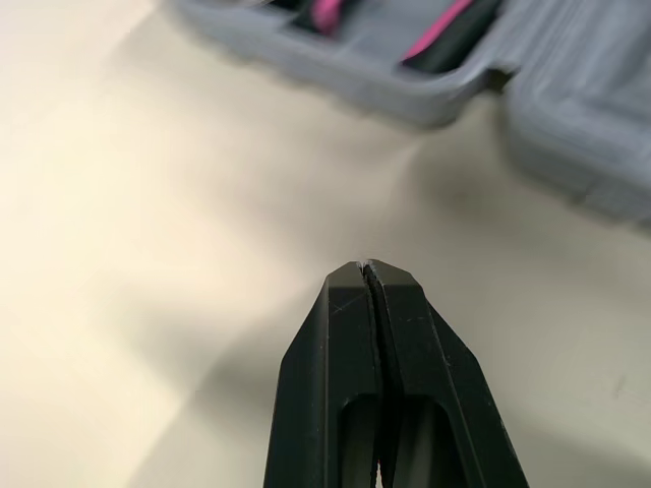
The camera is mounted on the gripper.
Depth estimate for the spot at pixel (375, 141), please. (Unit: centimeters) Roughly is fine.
About 12 centimeters from the camera.

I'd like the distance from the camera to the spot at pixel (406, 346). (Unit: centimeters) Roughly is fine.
That's 6 centimeters.

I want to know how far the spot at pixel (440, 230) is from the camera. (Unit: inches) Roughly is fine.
I'd say 4 inches.

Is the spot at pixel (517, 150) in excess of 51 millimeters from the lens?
yes

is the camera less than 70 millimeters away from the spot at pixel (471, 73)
no

